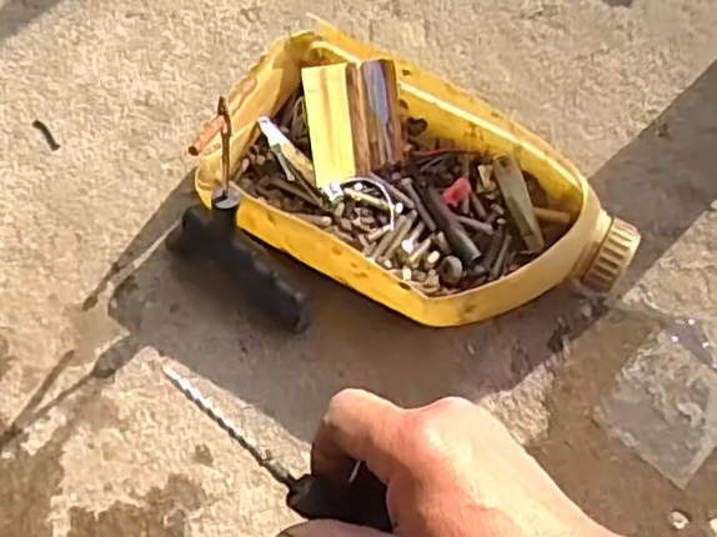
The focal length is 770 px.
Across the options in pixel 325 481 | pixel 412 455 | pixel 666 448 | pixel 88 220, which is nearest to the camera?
pixel 412 455

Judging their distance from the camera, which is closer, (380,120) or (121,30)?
(380,120)

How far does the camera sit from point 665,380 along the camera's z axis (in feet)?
1.530

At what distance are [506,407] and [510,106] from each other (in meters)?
0.201

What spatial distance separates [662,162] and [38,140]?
41.7cm

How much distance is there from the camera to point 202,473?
461 millimetres

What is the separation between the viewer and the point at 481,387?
18.57 inches

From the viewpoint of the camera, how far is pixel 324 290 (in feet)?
1.568

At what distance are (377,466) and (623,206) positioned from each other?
0.291 metres

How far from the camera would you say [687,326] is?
0.473 meters

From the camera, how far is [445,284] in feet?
1.565

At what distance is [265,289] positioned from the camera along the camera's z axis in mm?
464

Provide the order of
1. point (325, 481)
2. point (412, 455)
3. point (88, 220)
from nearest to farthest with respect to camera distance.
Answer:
1. point (412, 455)
2. point (325, 481)
3. point (88, 220)

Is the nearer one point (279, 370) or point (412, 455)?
point (412, 455)

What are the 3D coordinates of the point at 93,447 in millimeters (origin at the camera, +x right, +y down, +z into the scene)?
(-162, 109, 467)

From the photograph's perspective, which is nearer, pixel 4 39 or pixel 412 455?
pixel 412 455

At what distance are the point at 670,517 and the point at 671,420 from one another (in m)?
0.056

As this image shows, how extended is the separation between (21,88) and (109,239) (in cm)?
13.0

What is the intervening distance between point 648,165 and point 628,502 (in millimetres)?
213

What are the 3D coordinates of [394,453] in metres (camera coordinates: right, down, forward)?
(0.013, 0.068, 0.281)

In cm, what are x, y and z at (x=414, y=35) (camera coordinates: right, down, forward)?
(3.9, -16.2, 53.4)

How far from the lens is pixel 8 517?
455mm

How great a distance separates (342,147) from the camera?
476 millimetres
